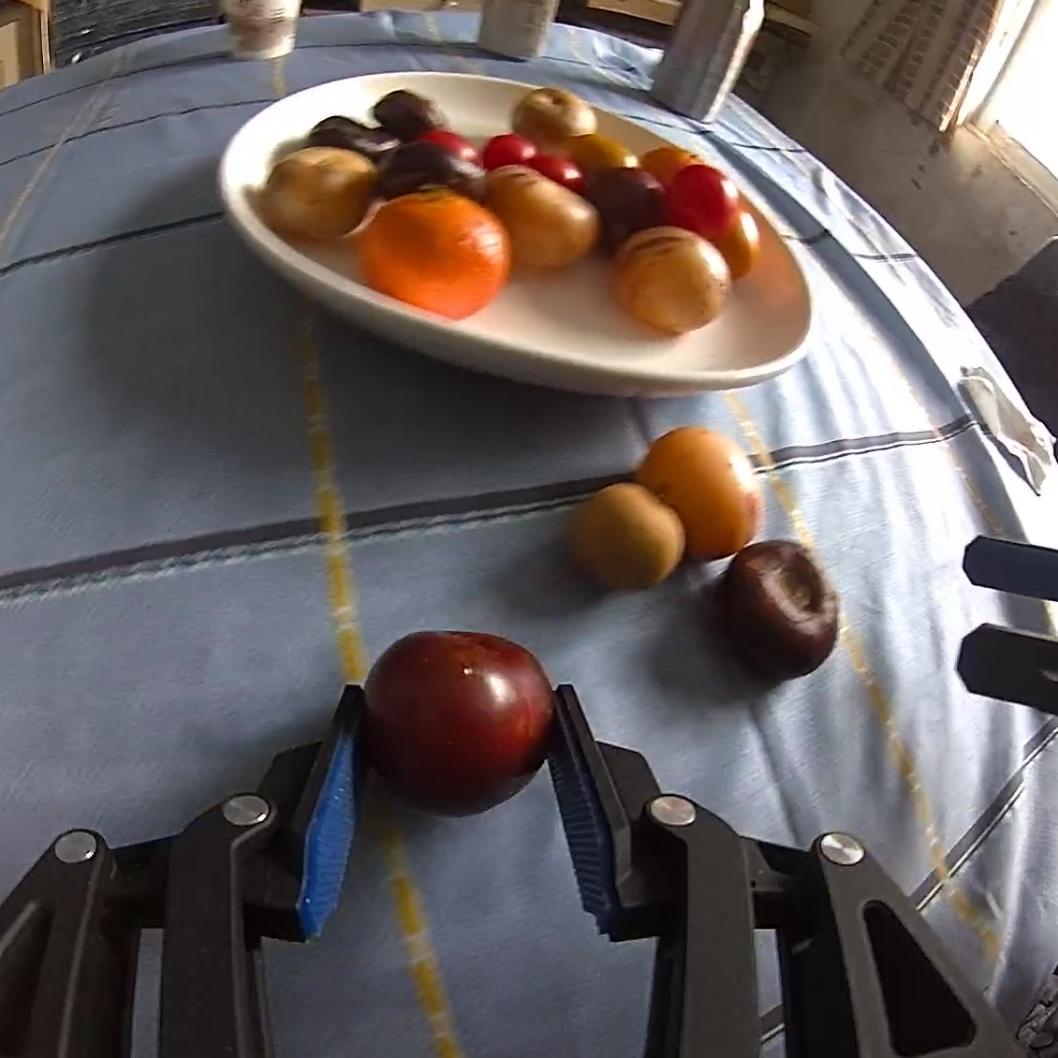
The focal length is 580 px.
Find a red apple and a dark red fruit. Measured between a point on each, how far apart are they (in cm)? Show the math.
Red apple: at (457, 723), depth ≈ 9.7 cm
Dark red fruit: at (774, 600), depth ≈ 14.2 cm
Difference across the image ≈ 8.9 cm
Depth difference = 14.2 − 9.7 = 4.5 cm
Distance = √(difference across the image² + depth difference²) = √(8.9² + 4.5²) = 10.0 cm
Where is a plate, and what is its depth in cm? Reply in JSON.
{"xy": [556, 330], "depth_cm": 18.6}
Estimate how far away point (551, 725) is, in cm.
10.8
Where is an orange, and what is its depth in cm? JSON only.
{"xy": [431, 250], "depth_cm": 14.7}
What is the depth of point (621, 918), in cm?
6.4
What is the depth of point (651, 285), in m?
0.18
